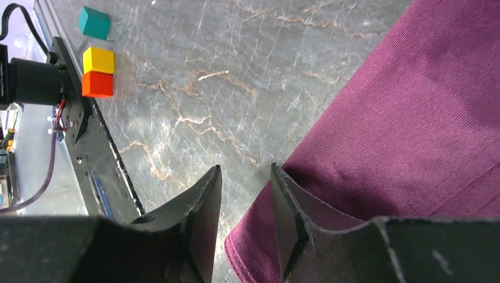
Q: What's the left-right separation from the fingertips to the cloth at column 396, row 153? (in centimeters) Just the number. Use signs: + is right.
A: 7.0
